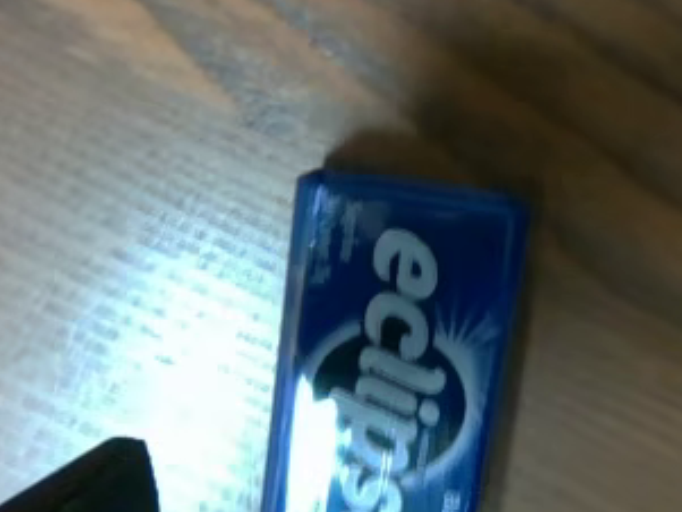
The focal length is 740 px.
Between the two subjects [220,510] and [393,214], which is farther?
[220,510]

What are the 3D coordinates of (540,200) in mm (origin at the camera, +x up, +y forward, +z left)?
(11, 138, -38)

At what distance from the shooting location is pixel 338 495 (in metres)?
0.132

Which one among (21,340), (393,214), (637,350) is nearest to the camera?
(393,214)

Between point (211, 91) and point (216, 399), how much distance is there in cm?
6.3

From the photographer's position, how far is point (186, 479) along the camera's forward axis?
16.3cm

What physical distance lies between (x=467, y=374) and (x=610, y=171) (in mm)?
48

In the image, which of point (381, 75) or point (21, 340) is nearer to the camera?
point (381, 75)

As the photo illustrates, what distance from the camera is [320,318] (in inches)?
4.96

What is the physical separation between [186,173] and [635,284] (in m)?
0.090

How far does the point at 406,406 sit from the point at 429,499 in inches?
0.69

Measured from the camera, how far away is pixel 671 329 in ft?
0.456

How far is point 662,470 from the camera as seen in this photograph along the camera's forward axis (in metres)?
0.146

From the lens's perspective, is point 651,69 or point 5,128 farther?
point 5,128

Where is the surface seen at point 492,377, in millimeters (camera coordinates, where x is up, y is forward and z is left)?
(-21, 124, -26)

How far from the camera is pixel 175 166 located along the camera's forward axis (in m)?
0.148

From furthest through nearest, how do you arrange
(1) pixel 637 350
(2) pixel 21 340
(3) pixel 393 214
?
(2) pixel 21 340 > (1) pixel 637 350 > (3) pixel 393 214

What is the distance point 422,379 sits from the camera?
12.5 centimetres

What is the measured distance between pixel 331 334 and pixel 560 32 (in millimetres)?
68

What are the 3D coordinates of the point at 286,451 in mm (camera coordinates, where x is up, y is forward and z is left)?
(-34, 132, 9)

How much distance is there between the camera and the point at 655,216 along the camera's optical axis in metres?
0.134

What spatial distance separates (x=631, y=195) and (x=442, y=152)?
0.120 ft

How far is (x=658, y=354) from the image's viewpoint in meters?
0.141
